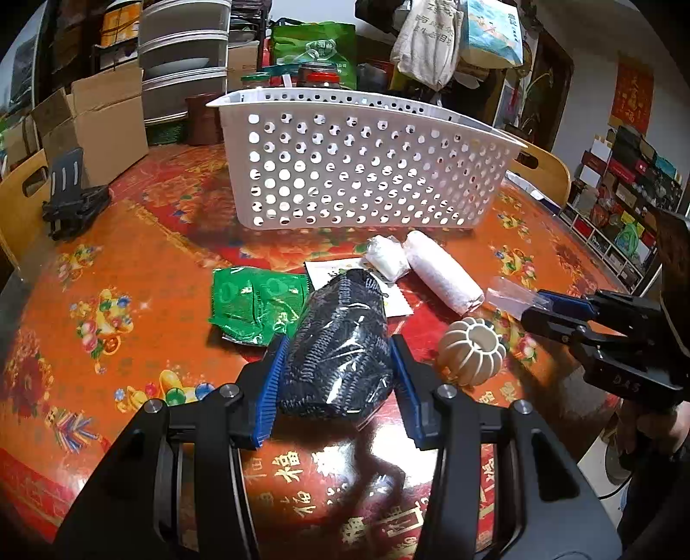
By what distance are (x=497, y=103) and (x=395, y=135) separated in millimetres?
2352

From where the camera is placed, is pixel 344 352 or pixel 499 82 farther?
pixel 499 82

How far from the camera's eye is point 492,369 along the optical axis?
12.5 cm

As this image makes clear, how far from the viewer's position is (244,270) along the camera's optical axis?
0.182 metres

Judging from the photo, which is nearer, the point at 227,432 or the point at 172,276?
the point at 227,432

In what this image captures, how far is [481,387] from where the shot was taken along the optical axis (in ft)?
0.484

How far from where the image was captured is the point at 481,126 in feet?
0.861

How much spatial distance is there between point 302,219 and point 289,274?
0.063 m

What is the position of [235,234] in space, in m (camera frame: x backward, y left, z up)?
(-0.241, 0.099, 0.036)

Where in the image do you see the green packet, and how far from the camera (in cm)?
(255,304), 16.4 cm

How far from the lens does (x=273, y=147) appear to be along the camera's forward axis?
176 mm

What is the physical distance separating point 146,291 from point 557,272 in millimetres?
451

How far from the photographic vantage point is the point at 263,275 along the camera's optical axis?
180mm

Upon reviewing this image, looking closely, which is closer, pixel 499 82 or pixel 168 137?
pixel 168 137

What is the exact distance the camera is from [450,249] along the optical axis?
260 millimetres

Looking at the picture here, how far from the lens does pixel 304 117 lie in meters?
0.160

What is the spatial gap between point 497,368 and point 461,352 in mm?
27

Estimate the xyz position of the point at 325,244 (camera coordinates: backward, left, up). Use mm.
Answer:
(-243, 12, 26)
